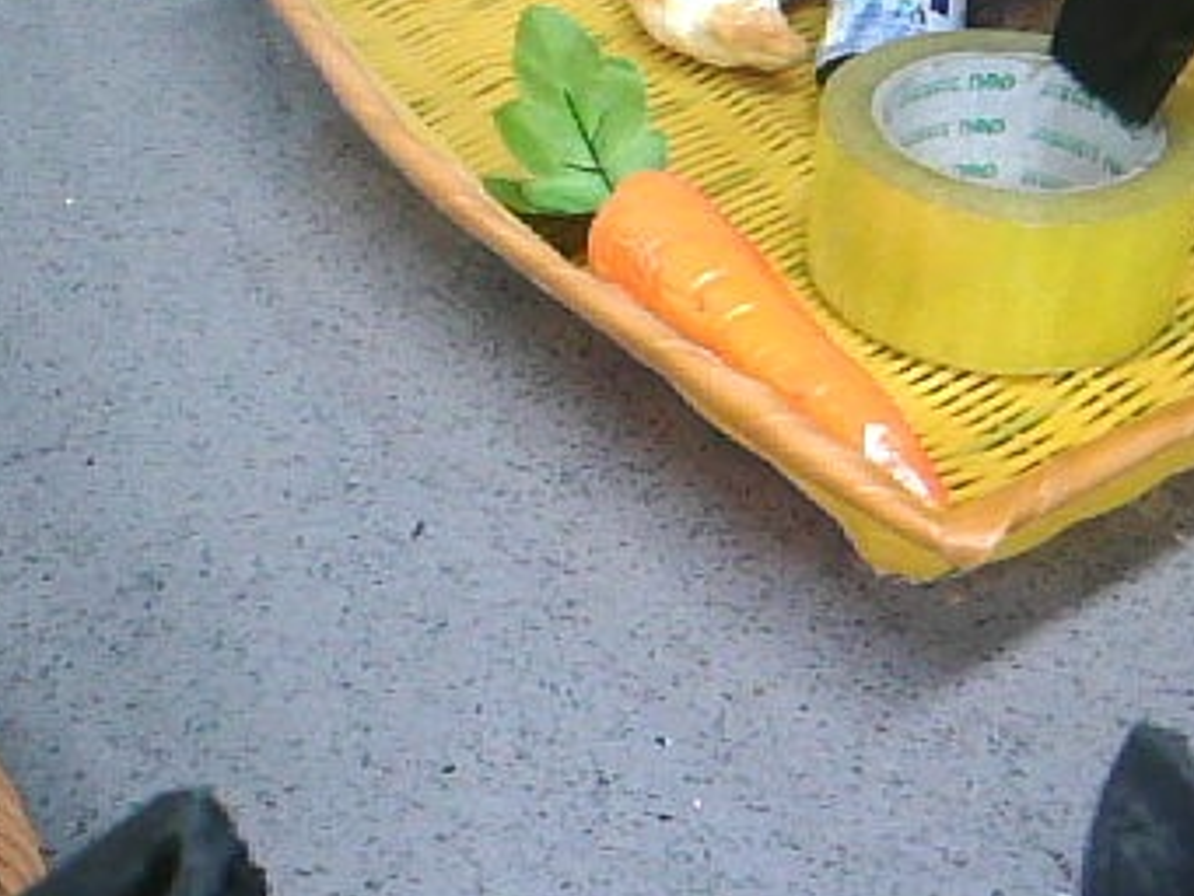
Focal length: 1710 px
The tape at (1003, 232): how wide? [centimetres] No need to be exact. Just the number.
10
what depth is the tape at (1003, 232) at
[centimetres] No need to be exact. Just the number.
44
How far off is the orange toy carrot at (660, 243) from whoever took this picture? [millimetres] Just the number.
457
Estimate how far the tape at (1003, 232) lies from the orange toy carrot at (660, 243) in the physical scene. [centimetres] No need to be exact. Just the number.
9
